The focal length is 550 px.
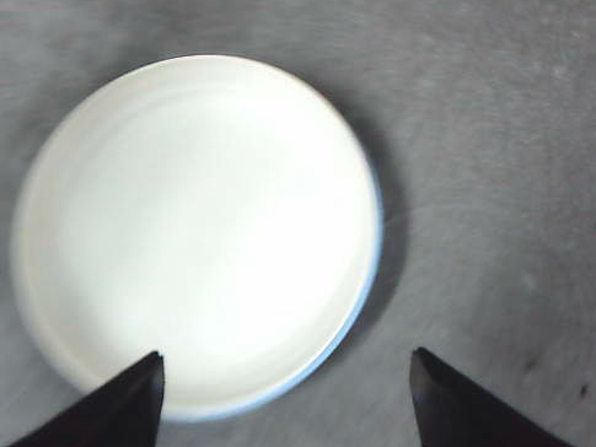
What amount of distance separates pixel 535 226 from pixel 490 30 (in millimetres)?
121

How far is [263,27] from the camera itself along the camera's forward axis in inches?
14.44

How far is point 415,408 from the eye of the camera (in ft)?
0.378

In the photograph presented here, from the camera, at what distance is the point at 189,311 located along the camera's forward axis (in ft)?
1.016

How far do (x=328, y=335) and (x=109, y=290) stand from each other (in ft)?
0.457

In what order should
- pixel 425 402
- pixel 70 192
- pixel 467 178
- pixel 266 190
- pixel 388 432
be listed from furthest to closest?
1. pixel 70 192
2. pixel 266 190
3. pixel 467 178
4. pixel 388 432
5. pixel 425 402

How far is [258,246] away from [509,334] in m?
0.137

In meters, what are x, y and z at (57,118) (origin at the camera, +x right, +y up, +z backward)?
(-0.168, 0.073, -0.386)

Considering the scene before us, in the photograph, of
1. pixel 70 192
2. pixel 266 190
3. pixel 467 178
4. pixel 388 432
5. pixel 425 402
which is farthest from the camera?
pixel 70 192

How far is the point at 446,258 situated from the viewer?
11.31 inches

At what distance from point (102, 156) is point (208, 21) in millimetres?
118

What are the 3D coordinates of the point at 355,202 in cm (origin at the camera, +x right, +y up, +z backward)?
(3.0, 1.1, -29.1)

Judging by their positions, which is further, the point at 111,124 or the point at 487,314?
the point at 111,124

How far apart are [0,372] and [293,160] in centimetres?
22.0

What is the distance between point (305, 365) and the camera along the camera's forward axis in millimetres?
265

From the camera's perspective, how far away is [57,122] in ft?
1.262

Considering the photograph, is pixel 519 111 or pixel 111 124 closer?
pixel 519 111

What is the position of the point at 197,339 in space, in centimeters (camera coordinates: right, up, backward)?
(-5.6, -6.4, -30.3)

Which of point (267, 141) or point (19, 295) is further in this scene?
point (19, 295)

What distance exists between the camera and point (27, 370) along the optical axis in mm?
331

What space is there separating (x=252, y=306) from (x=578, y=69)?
0.216 m

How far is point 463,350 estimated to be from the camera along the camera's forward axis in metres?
0.271

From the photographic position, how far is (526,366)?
0.262 m
